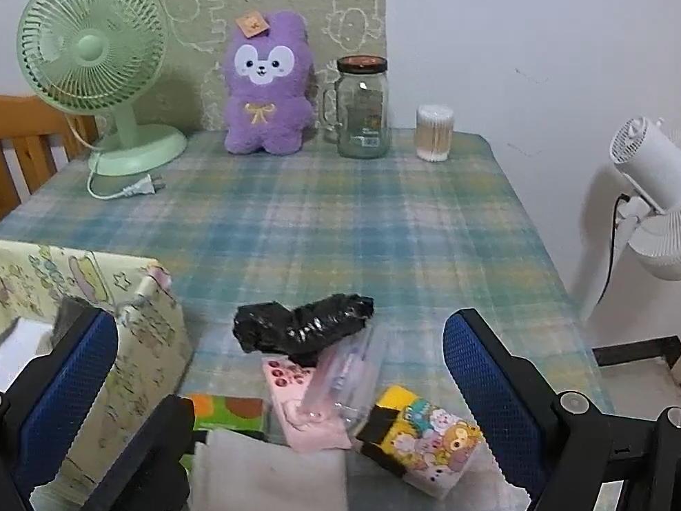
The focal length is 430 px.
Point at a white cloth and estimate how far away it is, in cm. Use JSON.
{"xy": [261, 497], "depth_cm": 18.0}
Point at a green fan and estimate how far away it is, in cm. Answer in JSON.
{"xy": [93, 30], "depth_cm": 48.4}
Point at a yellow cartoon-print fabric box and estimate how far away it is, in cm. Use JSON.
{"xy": [1, 282], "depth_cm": 32.2}
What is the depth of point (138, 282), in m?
0.282
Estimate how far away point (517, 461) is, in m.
0.063
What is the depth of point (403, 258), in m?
0.411
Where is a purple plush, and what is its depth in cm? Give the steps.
Position in the image: (269, 67)
Opposite edges: (227, 83), (307, 82)
Span in pixels = sqrt((307 - 227)^2 + (83 - 82)^2) = 80 px
Physical span: about 12.2 cm
Depth = focal length * physical span / span in pixels = 430 * 12.2 / 80 = 65.6 cm
